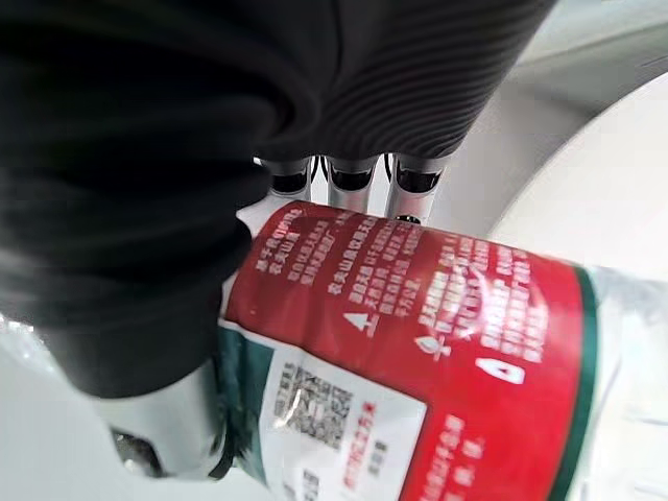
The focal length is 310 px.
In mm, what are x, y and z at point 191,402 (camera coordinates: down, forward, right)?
(32, 72, -30)

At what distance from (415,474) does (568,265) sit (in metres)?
0.062

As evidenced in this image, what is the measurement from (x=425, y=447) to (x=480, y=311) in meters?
0.031

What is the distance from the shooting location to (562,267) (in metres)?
0.078

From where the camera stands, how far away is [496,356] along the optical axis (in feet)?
0.219

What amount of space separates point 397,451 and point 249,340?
40 mm

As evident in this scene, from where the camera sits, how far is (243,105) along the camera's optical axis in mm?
46

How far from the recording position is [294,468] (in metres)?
0.074

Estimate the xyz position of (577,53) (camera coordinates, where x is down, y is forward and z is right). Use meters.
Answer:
(-0.257, 0.378, 0.311)

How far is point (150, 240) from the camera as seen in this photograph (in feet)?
0.164

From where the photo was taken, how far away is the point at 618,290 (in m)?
0.072

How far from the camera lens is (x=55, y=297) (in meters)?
0.049

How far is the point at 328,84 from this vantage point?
0.178ft

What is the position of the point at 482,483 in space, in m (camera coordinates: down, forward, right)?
(0.044, 0.062, 0.031)

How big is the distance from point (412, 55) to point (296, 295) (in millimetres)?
54

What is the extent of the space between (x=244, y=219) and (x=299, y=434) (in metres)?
0.055

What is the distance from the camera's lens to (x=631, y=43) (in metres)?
0.315
